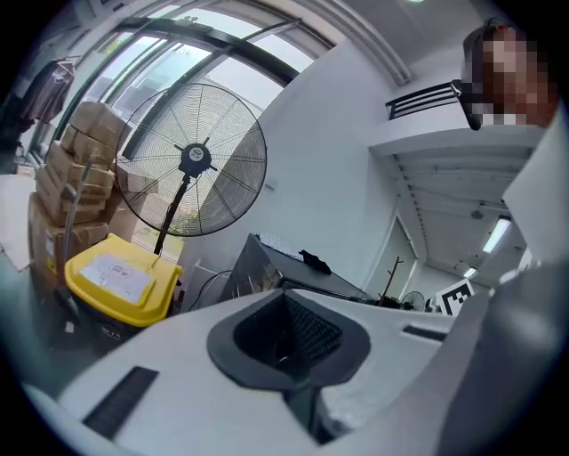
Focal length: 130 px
How far is the surface at column 350, row 192 from the surface at column 253, row 169? Round it. Tell me briefly.
Answer:
About 114 cm apart.
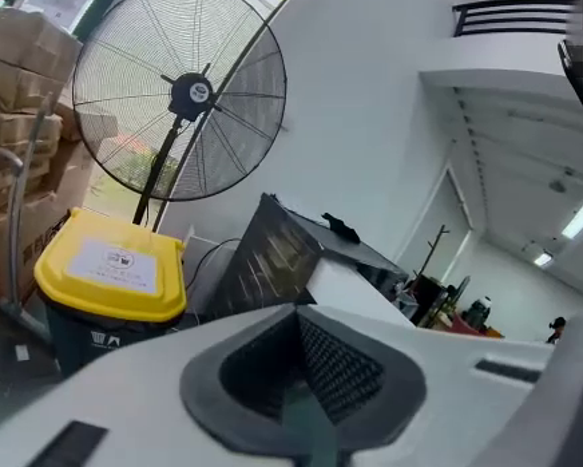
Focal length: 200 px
How far is the surface at column 179, row 193 from the surface at column 150, row 262? Round it. Tell me briefly.
Answer:
About 32 cm apart.
